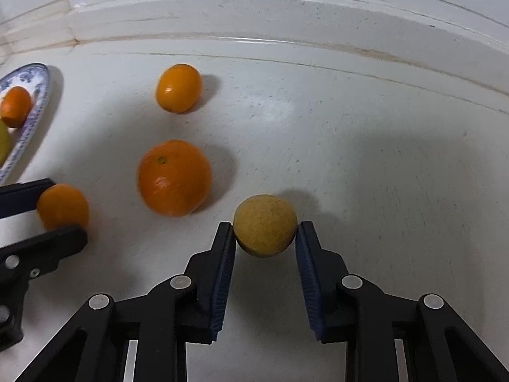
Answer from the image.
If the large orange at x=174, y=171 were nudged slightly to the right in the image, would the gap between it and the small tan fruit at x=264, y=220 in the photo shrink? -> Yes.
With pixel columns counted from the left edge, is the large orange at x=174, y=171's column minus the centre column positive or negative? -> Negative.
With sorted(objs, key=lambda o: o.x), would the blue-patterned white plate at x=32, y=76 appear before or after a detection at the image's centre column? -> Before.
